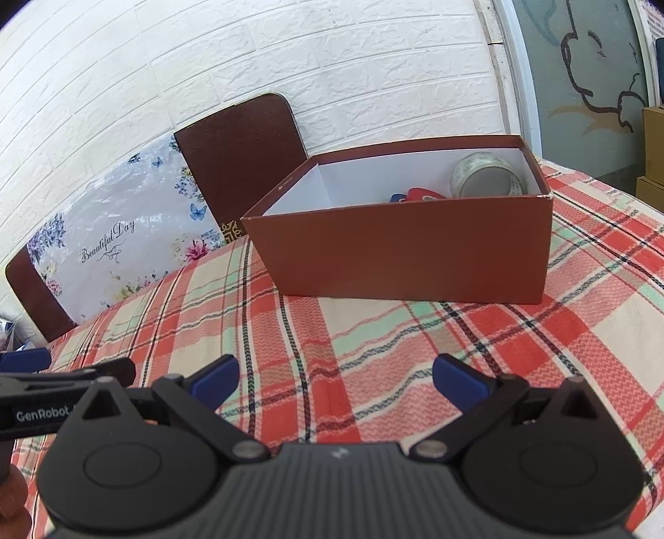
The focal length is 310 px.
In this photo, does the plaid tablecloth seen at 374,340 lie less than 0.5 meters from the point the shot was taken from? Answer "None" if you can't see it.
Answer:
Yes
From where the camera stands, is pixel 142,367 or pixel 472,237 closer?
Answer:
Pixel 472,237
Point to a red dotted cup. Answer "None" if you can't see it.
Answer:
None
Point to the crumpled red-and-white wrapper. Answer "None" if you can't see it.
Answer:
None
